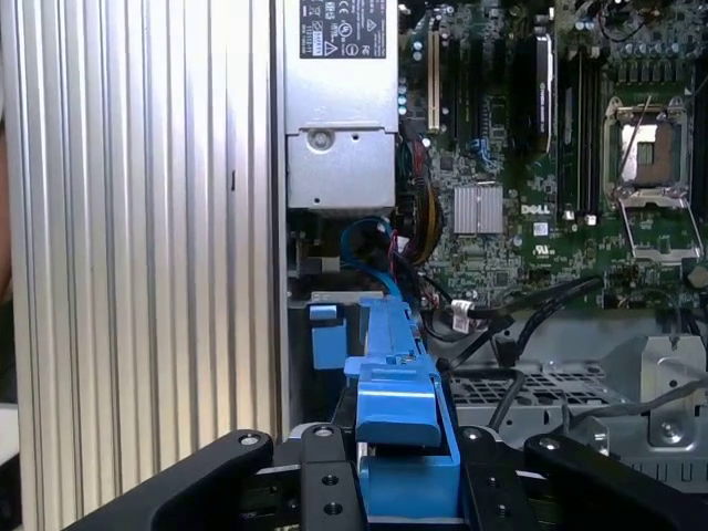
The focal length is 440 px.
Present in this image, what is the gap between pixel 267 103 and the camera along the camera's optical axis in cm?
40.9

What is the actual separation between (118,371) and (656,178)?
53.6 centimetres

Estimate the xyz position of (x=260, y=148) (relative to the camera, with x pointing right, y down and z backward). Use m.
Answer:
(-0.090, -0.115, -0.415)

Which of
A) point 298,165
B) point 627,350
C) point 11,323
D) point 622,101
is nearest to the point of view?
point 298,165

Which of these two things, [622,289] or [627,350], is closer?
[627,350]

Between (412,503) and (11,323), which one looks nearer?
(412,503)

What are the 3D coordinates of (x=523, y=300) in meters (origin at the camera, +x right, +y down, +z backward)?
(0.154, 0.027, -0.397)

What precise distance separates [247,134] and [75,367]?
0.285 meters

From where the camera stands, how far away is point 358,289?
1.053 feet

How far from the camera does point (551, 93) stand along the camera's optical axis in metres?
0.320

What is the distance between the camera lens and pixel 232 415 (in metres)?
0.428

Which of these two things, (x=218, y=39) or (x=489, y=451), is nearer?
(x=489, y=451)

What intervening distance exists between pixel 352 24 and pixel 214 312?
28.8 cm

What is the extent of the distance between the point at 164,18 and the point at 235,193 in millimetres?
176

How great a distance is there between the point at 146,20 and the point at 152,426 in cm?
39.0

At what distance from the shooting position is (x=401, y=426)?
0.344 ft

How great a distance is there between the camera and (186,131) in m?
0.415

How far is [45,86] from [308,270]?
0.342 m

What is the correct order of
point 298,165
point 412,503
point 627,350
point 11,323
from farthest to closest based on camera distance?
point 11,323
point 627,350
point 298,165
point 412,503

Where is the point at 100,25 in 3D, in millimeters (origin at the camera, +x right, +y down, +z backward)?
(-240, -230, -407)

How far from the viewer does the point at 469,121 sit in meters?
0.391

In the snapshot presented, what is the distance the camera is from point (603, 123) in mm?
388

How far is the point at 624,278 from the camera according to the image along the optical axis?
399 mm
